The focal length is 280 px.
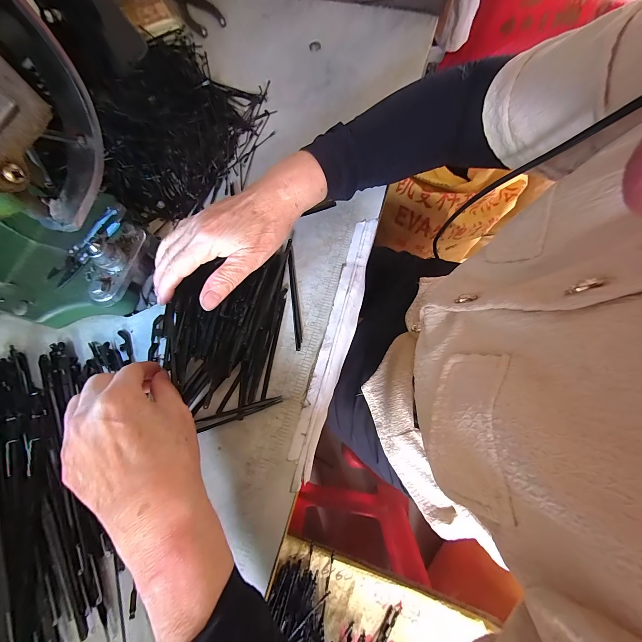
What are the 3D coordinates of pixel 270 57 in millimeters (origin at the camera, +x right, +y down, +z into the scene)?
(-70, -364, 380)

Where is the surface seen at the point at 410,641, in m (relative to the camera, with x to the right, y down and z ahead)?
(0.121, 0.435, 0.373)

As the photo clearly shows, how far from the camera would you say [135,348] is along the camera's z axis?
0.271 meters

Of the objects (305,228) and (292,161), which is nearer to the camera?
(292,161)

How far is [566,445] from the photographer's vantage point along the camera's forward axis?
0.126m

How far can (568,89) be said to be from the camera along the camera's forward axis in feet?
0.628

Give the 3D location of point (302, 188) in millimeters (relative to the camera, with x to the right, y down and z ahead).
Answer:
(-16, -113, 236)

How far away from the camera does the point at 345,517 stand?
71.2 centimetres

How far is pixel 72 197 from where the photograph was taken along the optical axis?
207 mm

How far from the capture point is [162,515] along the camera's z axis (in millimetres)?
157

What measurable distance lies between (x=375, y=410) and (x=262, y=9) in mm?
605

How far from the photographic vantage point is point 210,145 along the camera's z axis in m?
0.332

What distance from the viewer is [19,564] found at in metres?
0.212

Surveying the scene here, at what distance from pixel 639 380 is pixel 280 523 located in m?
0.245

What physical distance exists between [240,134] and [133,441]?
349mm

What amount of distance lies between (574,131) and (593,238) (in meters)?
0.097

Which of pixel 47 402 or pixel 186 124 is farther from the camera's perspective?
pixel 186 124

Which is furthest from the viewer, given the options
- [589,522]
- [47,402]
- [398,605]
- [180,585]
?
[398,605]

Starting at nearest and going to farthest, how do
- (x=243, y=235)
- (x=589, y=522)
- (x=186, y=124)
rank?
(x=589, y=522), (x=243, y=235), (x=186, y=124)

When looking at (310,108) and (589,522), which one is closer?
(589,522)

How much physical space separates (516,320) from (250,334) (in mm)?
205

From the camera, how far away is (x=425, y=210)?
572 millimetres

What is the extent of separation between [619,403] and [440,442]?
0.093 m
